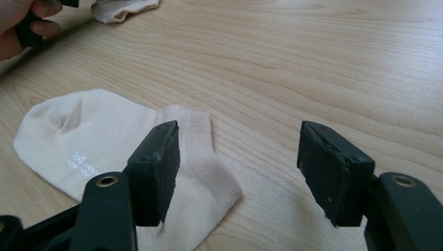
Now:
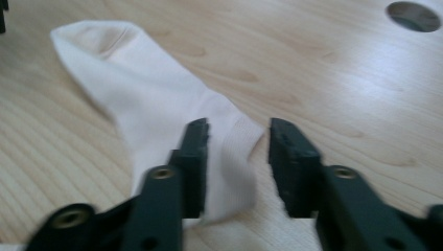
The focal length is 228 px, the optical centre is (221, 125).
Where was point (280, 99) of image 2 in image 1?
[349, 13]
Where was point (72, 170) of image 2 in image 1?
[201, 79]
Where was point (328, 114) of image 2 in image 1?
[395, 12]
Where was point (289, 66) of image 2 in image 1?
out of view
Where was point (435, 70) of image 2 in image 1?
out of view
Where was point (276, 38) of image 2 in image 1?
out of view
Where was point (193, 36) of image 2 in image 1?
out of view
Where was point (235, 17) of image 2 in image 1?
out of view
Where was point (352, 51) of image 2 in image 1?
out of view
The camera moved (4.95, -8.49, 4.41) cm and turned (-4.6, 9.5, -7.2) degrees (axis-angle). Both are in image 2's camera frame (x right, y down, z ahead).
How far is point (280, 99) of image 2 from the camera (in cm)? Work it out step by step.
Same point in image 1: (349, 13)
Lens distortion: small
With the camera's turn undone = (349, 13) rotated by (4.6, -9.5, 7.2) degrees = (320, 14)
Shift in y = 14 - 99 = -85 px
Pixels from centre = 14 - 125 = -111 px
Depth = (focal length · move down - pixels from centre · move ahead) / shift = (228 · (-8.49) - (-111) · 4.41) / (-85) = (-1935.72 - (-489.51)) / (-85) = -1446.21 / (-85) = 17.0 cm
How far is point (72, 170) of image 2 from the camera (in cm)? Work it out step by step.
Same point in image 1: (201, 79)
Lens distortion: small
With the camera's turn undone = (201, 79) rotated by (4.6, -9.5, 7.2) degrees = (169, 53)
Shift in y = 53 - 170 = -117 px
Pixels from centre = 53 - 125 = -72 px
Depth = (focal length · move down - pixels from centre · move ahead) / shift = (228 · (-8.49) - (-72) · 4.41) / (-117) = (-1935.72 - (-317.52)) / (-117) = -1618.2 / (-117) = 13.8 cm
